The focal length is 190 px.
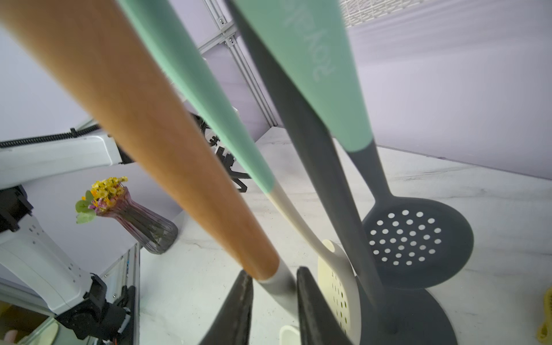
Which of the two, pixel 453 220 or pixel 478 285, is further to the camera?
pixel 478 285

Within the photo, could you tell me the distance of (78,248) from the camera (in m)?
0.674

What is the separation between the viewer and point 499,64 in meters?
0.270

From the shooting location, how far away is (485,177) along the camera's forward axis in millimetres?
336

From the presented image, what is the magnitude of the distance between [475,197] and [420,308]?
0.200m

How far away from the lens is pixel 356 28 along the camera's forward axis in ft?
1.268

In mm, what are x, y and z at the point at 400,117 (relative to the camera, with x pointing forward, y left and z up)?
(432, -285, 105)

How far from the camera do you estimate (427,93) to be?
0.360 metres

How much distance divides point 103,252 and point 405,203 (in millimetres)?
962

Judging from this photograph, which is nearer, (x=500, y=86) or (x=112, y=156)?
(x=500, y=86)

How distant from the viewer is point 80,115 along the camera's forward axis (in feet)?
1.910

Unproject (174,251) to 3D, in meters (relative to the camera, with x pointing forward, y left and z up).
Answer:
(0.613, 0.310, -0.246)

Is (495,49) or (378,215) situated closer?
(378,215)

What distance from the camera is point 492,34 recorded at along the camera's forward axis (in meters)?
0.259

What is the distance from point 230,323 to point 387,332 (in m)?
0.308

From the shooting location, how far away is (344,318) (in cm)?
14.4

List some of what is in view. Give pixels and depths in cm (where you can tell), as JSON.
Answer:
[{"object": "wooden handle", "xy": [149, 134]}, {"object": "flower vase", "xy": [134, 214], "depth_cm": 57.6}]

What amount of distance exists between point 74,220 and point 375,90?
979mm
